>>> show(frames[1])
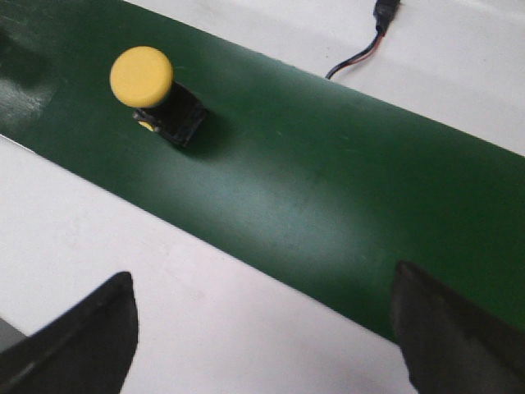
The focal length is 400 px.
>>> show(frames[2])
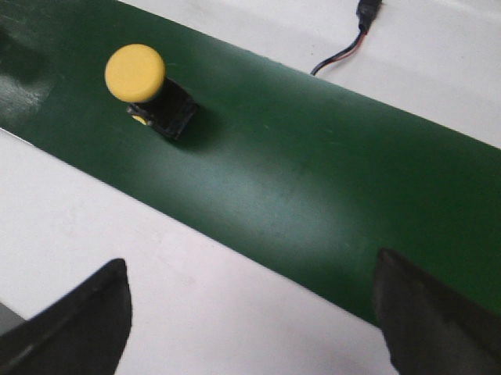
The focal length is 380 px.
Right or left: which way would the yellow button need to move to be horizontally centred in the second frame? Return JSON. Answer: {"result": "right"}
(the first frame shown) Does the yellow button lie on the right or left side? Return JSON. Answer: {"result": "left"}
